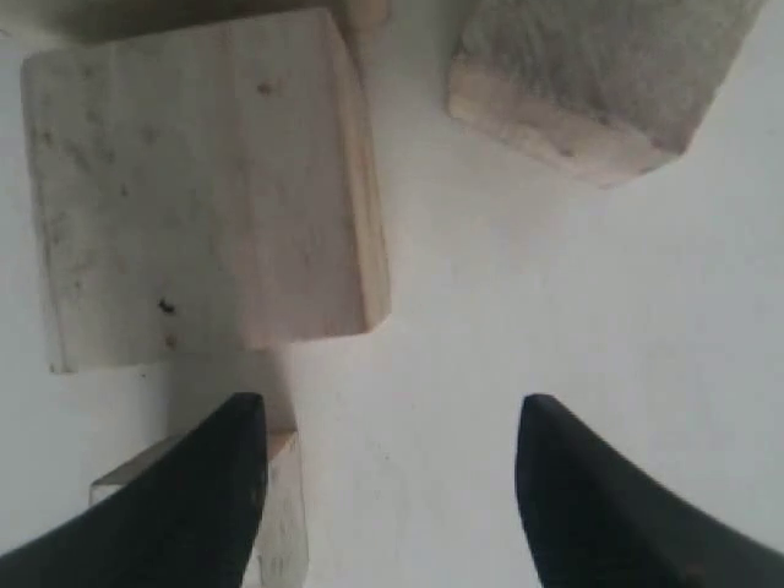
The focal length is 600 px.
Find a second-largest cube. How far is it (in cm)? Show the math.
Position in the image: (197, 184)
Edge pixels: (176, 31), (224, 346)
Span in the image = √((224 - 176)² + (346 - 31)²) = 319 px
True span ≈ 5.7 cm
Distance = focal length · true span / span in the image = 600 · 5.7 / 319 = 10.7 cm
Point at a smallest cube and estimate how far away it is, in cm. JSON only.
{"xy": [283, 516], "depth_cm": 14.5}
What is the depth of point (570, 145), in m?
0.14
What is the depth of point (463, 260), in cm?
16.4
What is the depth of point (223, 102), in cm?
10.8
